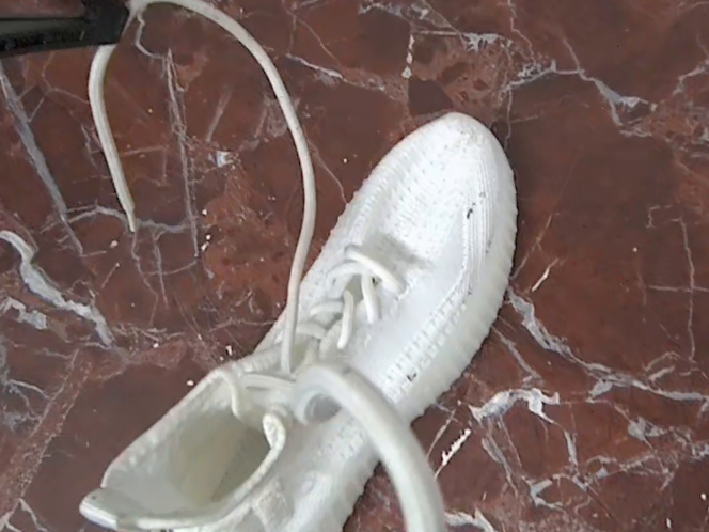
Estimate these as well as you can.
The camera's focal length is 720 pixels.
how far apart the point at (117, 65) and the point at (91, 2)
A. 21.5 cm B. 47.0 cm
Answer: A
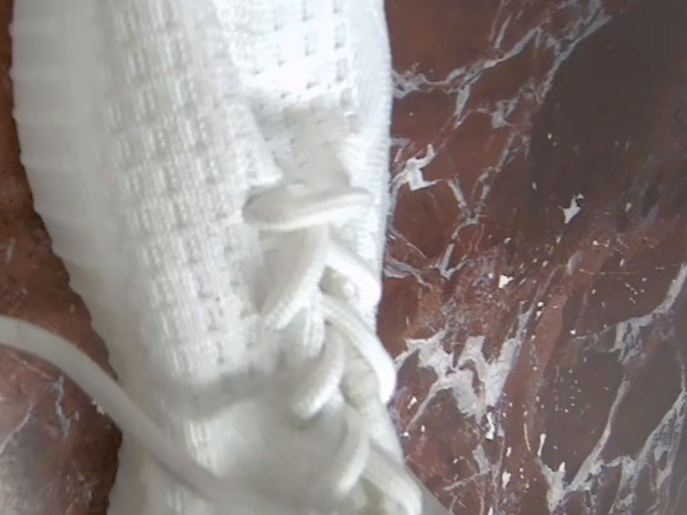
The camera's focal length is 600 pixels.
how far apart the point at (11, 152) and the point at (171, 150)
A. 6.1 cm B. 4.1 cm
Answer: B
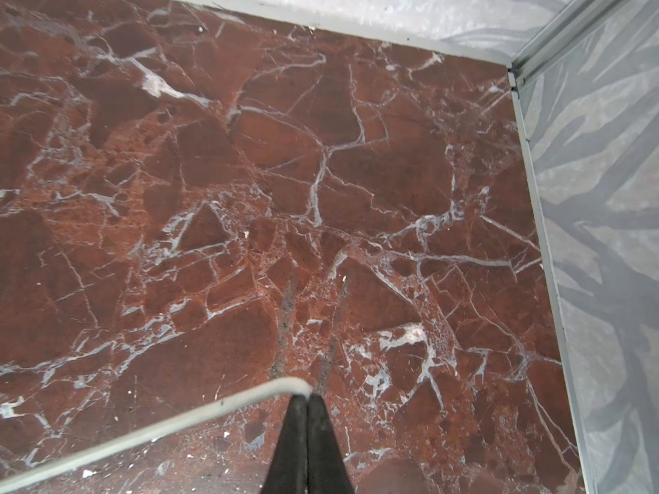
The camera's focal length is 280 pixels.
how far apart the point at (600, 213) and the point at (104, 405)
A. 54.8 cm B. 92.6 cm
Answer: A
